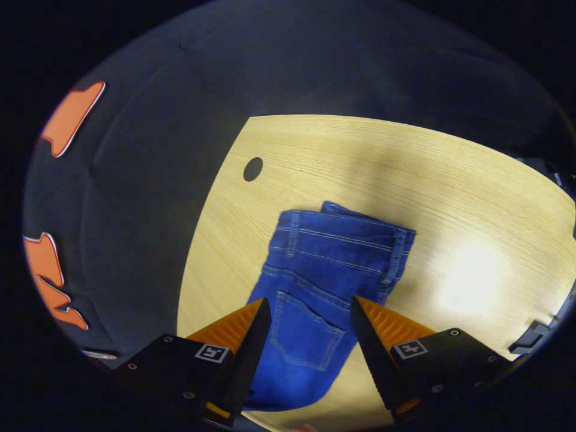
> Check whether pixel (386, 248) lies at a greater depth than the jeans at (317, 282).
No.
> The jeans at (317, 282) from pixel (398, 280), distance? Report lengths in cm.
Approx. 8.9 centimetres.
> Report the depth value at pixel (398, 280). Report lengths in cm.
Approx. 16.3 centimetres.
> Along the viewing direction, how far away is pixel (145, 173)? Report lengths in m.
Approx. 0.312 metres.
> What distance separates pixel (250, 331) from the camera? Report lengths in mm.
Approx. 91 millimetres.
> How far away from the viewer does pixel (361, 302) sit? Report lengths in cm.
Approx. 11.6 centimetres.
